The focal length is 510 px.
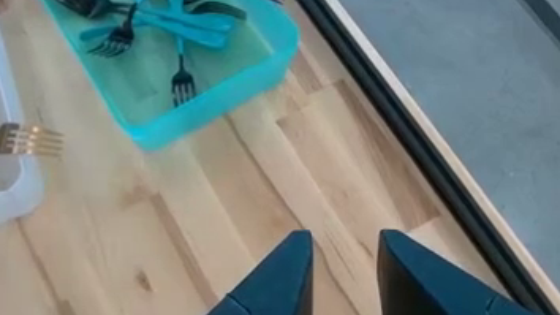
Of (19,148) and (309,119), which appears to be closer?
(19,148)

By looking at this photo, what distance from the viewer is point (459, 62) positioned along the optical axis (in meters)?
1.60

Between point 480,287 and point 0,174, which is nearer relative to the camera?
point 480,287

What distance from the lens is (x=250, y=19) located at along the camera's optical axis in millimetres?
560

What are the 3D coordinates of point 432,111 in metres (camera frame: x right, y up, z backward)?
(0.457, 0.137, -1.523)

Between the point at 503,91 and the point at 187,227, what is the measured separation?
4.457ft

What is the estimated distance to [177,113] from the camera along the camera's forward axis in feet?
1.53

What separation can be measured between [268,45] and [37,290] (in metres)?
0.32

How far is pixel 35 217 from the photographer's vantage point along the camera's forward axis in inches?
18.68

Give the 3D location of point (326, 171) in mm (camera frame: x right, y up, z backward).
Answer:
(46, -14, -503)

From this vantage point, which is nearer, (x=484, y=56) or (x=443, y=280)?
(x=443, y=280)

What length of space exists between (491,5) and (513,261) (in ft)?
4.79

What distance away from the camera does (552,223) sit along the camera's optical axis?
4.561 feet

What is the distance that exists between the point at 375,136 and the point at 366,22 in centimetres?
121.3

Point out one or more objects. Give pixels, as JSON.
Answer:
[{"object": "teal tray", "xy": [252, 68]}]

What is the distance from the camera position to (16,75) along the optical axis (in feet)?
1.75

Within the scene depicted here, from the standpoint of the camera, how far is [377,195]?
49.4 centimetres

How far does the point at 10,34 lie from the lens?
1.811 feet
